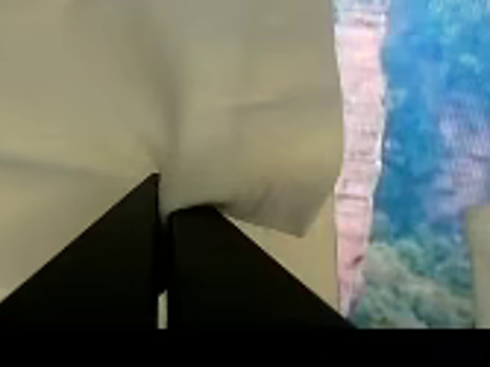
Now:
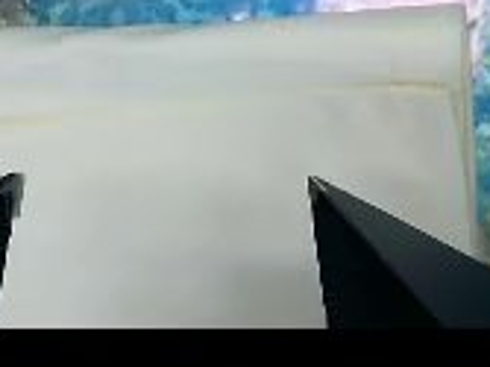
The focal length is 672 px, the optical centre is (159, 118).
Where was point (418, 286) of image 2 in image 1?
on the gripper
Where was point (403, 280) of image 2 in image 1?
on the gripper
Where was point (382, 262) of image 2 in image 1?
on the gripper
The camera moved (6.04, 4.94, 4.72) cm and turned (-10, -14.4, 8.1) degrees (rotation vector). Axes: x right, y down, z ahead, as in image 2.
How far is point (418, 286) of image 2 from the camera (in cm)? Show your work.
In image 1: it moves with the camera, so can't triangulate
Depth ~ 7.3 cm
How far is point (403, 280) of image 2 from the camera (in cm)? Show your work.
In image 1: it moves with the camera, so can't triangulate
Depth ~ 7.4 cm
